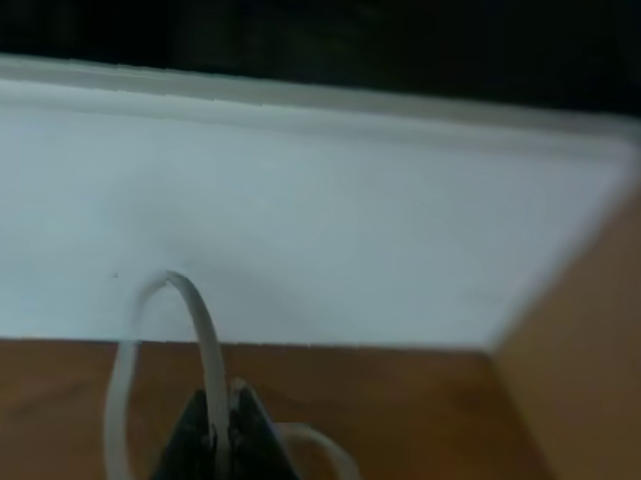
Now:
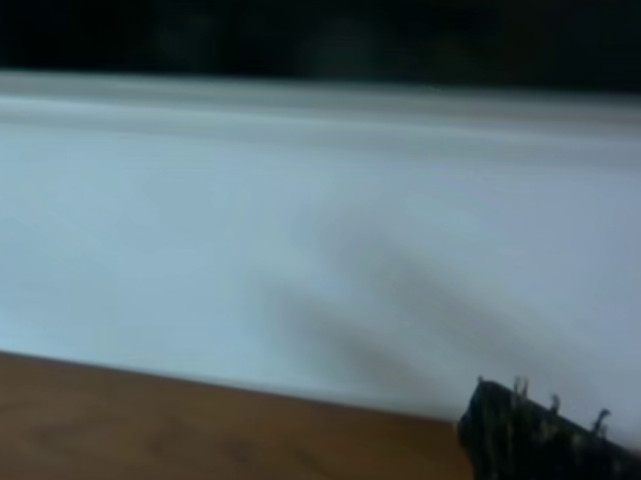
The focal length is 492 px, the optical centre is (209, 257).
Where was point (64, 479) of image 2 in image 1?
[67, 449]
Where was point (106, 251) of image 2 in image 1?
[108, 232]
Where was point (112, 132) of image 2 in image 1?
[138, 123]
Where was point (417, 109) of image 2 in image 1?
[384, 115]
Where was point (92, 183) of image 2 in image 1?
[109, 169]
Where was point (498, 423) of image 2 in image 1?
on the gripper
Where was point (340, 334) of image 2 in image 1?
[301, 296]
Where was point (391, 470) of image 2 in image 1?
[342, 402]
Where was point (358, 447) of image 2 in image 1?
[314, 388]
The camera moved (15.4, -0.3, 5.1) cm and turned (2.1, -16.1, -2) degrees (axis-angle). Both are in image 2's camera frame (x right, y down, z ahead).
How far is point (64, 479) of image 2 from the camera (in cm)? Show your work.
Same point in image 1: (67, 449)
Lens distortion: small
With the camera's turn undone = (67, 449) rotated by (-2.1, 16.1, 2) degrees = (201, 459)
Parallax in x = 201 − 64 = 137 px
Pixels from centre = 201 − 209 = -8 px
Depth = (focal length × move right − pixels from centre × move ahead) / parallax = (492 × 15.4 − (-8) × 5.1) / 137 = (7576.8 − (-40.8)) / 137 = 7617.6 / 137 = 55.6 cm
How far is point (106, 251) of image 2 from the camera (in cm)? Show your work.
Same point in image 1: (108, 232)
Lens distortion: small
With the camera's turn undone = (108, 232) rotated by (-2.1, 16.1, 2) degrees = (248, 249)
Parallax in x = 248 − 106 = 142 px
Pixels from centre = 248 − 209 = 39 px
Depth = (focal length × move right − pixels from centre × move ahead) / parallax = (492 × 15.4 − 39 × 5.1) / 142 = (7576.8 − 198.9) / 142 = 7377.9 / 142 = 52.0 cm
